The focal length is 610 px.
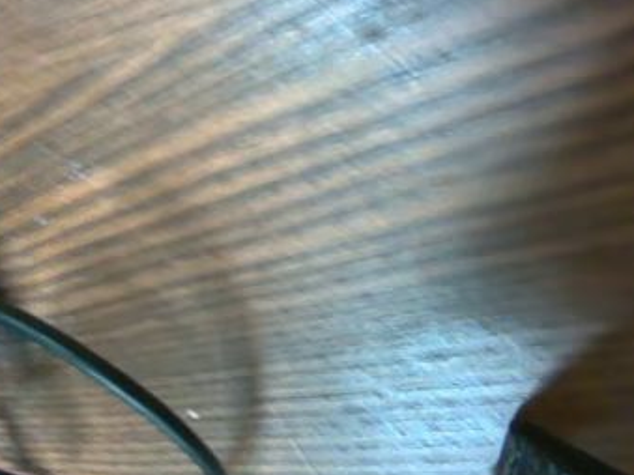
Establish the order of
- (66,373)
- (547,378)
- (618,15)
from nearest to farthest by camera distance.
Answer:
(618,15), (547,378), (66,373)

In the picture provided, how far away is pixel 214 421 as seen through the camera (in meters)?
0.12

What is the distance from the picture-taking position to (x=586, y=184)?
85 mm

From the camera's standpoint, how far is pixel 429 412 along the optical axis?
0.347 feet

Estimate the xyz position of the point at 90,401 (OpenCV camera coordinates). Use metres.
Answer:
(-0.050, 0.037, 0.129)

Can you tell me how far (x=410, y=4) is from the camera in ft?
0.27

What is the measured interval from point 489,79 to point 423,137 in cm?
1.1

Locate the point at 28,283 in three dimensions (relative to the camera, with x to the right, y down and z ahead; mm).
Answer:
(-60, 10, 120)

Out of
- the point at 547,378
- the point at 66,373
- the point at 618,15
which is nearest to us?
the point at 618,15

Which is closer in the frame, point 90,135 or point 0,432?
point 90,135

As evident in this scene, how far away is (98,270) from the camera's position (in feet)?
0.37

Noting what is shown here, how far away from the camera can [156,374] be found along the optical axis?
0.394ft

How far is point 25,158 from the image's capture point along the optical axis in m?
0.11

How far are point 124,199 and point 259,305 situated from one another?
3.1 centimetres

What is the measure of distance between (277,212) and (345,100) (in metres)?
0.02

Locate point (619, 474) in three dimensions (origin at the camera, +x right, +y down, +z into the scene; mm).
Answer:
(37, 29, 83)

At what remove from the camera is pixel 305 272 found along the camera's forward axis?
0.332ft

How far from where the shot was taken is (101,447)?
0.14 m

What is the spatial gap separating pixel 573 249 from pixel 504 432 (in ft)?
0.11

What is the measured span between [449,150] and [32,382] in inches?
4.15

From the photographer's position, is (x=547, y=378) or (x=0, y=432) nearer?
(x=547, y=378)
